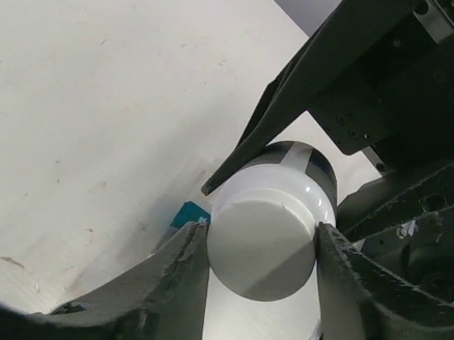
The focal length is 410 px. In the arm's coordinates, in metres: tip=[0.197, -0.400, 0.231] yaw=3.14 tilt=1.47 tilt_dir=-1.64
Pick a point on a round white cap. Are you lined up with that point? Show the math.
Round white cap: at (261, 225)
Spot straight below the gripper: (263, 231)
Gap right in the image ≈ -0.008 m
Gap up in the image ≈ -0.004 m
Image right, in the arm's axes = (cos(yaw), sin(yaw)) = (cos(3.14), sin(3.14)) = (-1.000, 0.002)
Image up, in the arm's axes = (-sin(yaw), cos(yaw)) = (-0.002, -1.000)
Move = gap right × image right + gap up × image up = -0.008 × (-1.000, 0.002) + (-0.004) × (-0.002, -1.000) = (0.008, 0.004) m
Target = tip + move = (0.197, -0.400) + (0.008, 0.004) = (0.205, -0.396) m
Length of the move = √(0.008² + 0.004²) = 0.009 m
Lined up (within 0.02 m)? 0.009 < 0.02, so yes
